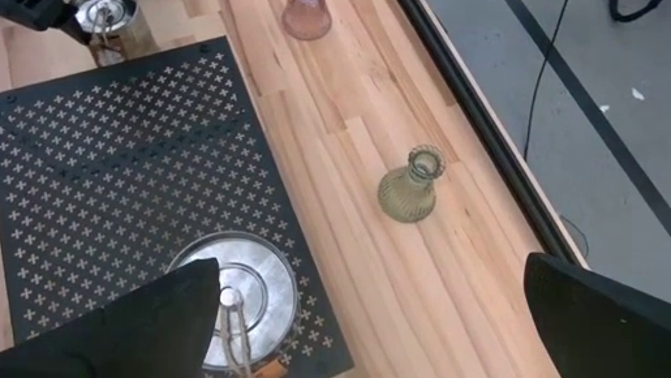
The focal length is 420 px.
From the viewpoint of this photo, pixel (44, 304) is 30 cm away.
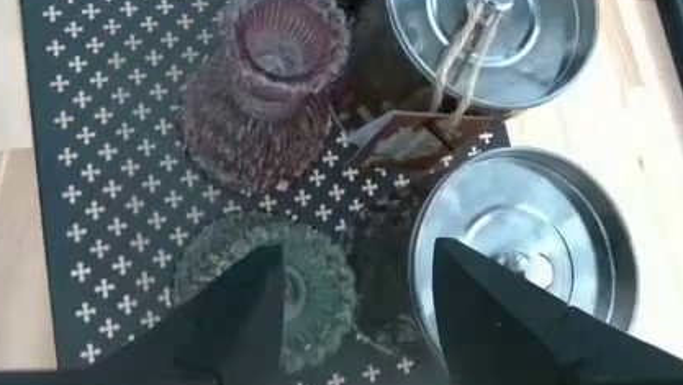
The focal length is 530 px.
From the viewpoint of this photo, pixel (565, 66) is 18 cm away.
